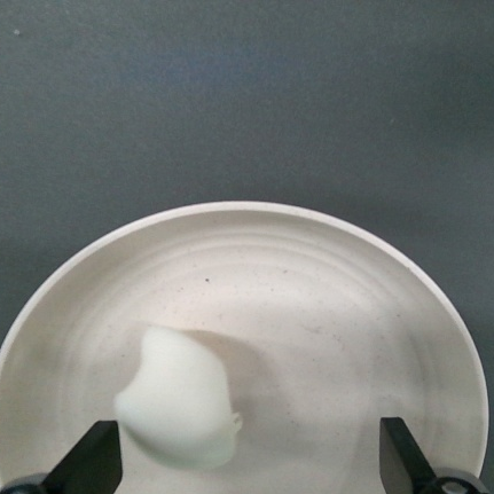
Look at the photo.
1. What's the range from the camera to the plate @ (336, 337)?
0.19 metres.
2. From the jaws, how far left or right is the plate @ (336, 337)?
Maybe 0.03 metres right.
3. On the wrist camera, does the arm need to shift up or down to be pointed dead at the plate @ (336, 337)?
Direction: up.
